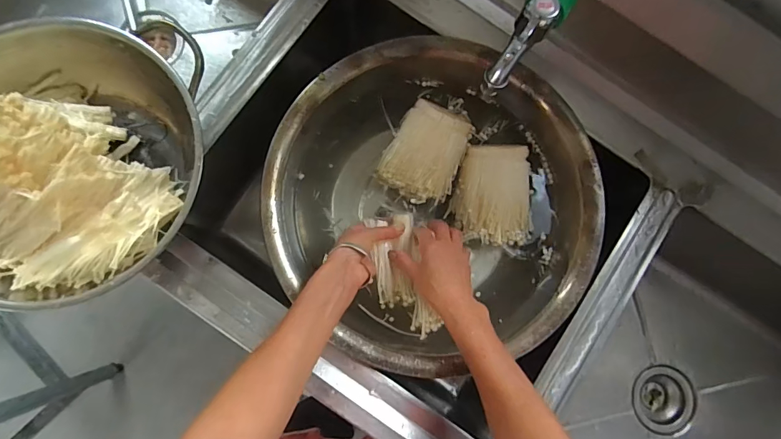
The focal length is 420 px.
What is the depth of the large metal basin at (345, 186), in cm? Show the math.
Edges: (260, 206), (604, 206)
True span: about 46.5 cm
Apparent span = 604 - 260 = 344 px
Depth = focal length * true span / apparent span = 420 * 46.5 / 344 = 56.8 cm
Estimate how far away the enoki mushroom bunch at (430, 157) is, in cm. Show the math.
Edges: (445, 108), (405, 197)
True span: about 13.2 cm
Apparent span = sqrt((445 - 405)^2 + (197 - 108)^2) = 98 px
Depth = focal length * true span / apparent span = 420 * 13.2 / 98 = 56.6 cm
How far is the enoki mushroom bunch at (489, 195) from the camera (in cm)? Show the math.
Edges: (491, 144), (491, 245)
True span: about 13.7 cm
Apparent span = 245 - 144 = 101 px
Depth = focal length * true span / apparent span = 420 * 13.7 / 101 = 57.0 cm
